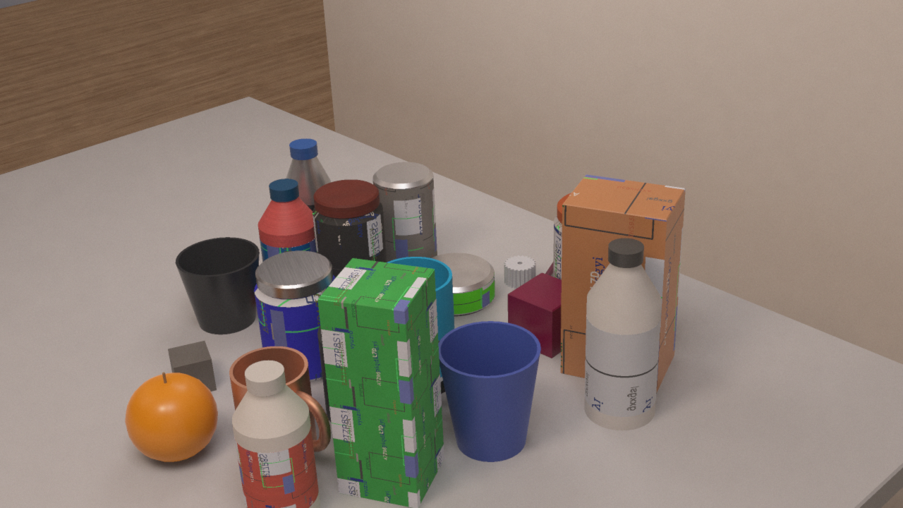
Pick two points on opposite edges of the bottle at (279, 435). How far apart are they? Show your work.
Real size ≈ 5.9 cm
Opposite edges: (235, 441), (311, 431)
Apparent size = √((311 - 235)² + (441 - 431)²) = 77 px
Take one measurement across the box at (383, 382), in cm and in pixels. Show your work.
Real size ≈ 9.4 cm
Opposite edges: (327, 386), (439, 380)
Apparent size = √((439 - 327)² + (386 - 380)²) = 112 px
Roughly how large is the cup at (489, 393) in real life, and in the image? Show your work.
Real size ≈ 12.2 cm
Opposite edges: (489, 321), (489, 461)
Apparent size = 461 - 321 = 140 px
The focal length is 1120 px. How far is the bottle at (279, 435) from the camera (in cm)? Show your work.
Distance from the camera = focal length · real size / apparent size = 1120 · 5.9 / 77 = 85.8 cm
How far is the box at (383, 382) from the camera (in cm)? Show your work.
Distance from the camera = focal length · real size / apparent size = 1120 · 9.4 / 112 = 94.0 cm
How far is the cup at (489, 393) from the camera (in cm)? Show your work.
Distance from the camera = focal length · real size / apparent size = 1120 · 12.2 / 140 = 97.6 cm
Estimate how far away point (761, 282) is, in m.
1.382
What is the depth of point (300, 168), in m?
1.209
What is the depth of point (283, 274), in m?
1.048
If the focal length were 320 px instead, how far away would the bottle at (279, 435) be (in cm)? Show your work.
Distance from the camera = focal length · real size / apparent size = 320 · 5.9 / 77 = 24.5 cm
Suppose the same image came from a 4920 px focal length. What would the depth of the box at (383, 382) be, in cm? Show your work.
Distance from the camera = focal length · real size / apparent size = 4920 · 9.4 / 112 = 412.9 cm
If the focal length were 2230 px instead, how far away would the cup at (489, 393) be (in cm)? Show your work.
Distance from the camera = focal length · real size / apparent size = 2230 · 12.2 / 140 = 194.3 cm
